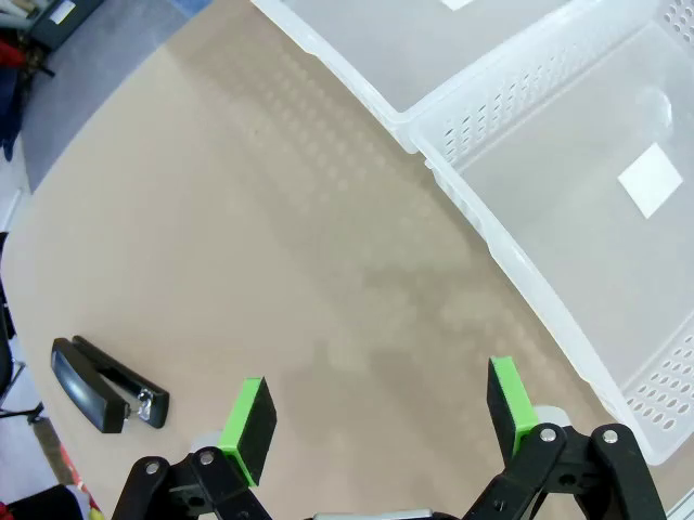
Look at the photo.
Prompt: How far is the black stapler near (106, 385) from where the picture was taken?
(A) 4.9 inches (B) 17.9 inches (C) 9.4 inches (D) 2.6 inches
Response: (C) 9.4 inches

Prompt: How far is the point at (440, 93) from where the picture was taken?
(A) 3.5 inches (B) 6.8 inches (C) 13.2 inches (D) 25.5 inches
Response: (B) 6.8 inches

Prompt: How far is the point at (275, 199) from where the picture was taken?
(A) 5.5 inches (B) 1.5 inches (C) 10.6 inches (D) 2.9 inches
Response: (C) 10.6 inches

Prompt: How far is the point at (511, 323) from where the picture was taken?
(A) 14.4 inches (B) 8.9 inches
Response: (B) 8.9 inches

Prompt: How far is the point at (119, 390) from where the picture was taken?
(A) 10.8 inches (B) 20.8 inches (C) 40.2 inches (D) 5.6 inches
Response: (A) 10.8 inches

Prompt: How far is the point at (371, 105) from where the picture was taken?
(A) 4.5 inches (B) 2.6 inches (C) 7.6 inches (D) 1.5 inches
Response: (C) 7.6 inches

